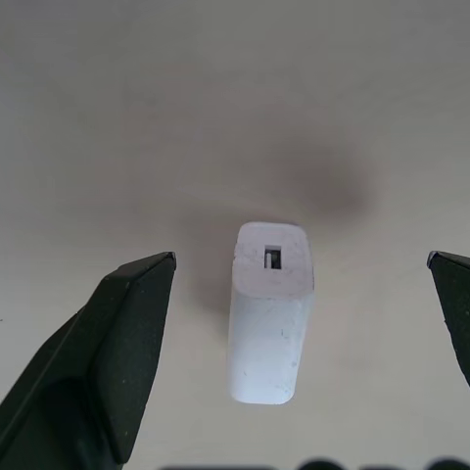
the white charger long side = 5 centimeters
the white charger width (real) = 2 centimeters
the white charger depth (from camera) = 9 centimeters
